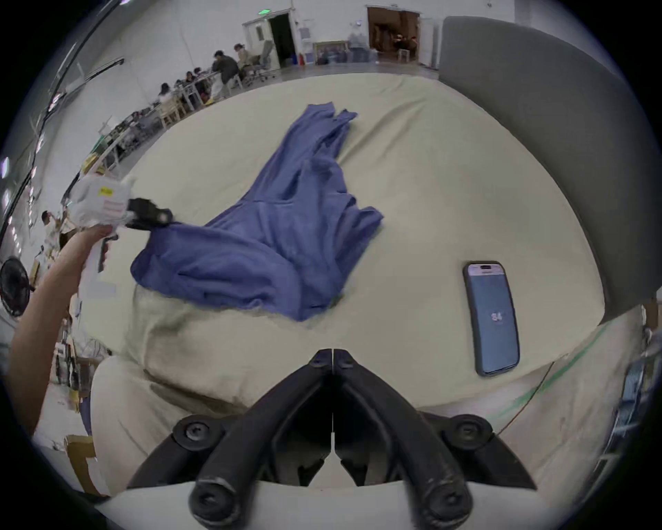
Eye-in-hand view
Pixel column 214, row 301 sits 25 centimetres from the camera.
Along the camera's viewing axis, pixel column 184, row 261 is 27 centimetres out.
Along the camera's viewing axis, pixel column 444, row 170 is 32 centimetres out.
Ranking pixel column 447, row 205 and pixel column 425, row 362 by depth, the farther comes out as pixel column 447, row 205.
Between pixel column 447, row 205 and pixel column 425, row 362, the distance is 25 centimetres.
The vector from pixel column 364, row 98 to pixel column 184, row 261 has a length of 73 centimetres.
